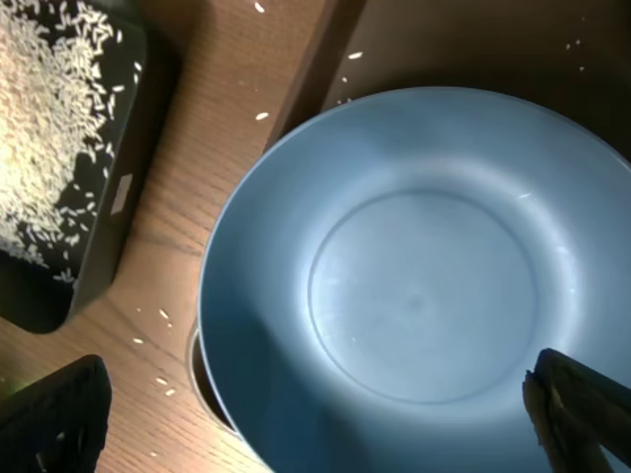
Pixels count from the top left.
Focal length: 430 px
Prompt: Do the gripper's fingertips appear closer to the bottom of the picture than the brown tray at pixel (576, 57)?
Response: yes

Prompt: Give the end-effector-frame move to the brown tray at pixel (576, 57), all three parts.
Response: right by 11.8 cm, up by 6.5 cm, forward by 13.5 cm

